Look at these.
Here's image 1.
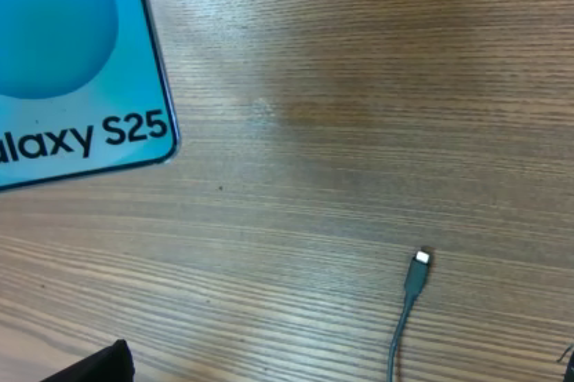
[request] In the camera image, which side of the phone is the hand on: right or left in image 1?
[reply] right
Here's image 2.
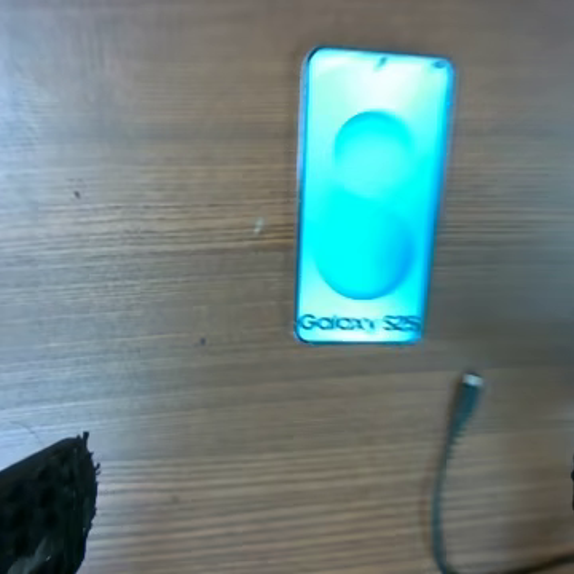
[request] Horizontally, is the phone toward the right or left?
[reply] right
